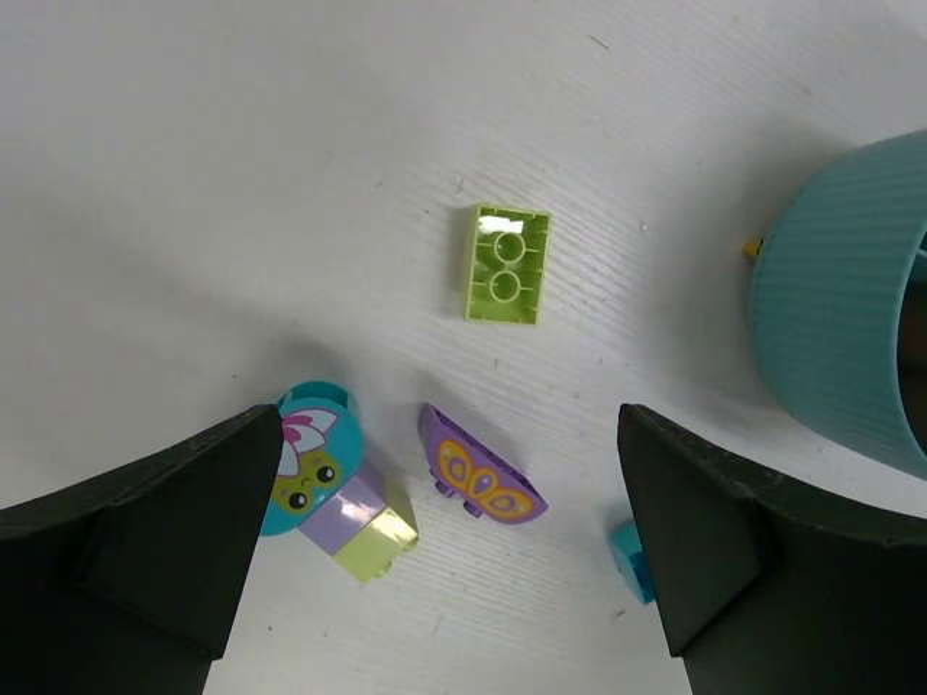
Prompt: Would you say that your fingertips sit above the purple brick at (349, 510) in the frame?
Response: Yes

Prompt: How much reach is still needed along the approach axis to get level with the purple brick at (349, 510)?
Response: 0.013 metres

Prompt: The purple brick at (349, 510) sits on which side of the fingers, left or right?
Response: Left

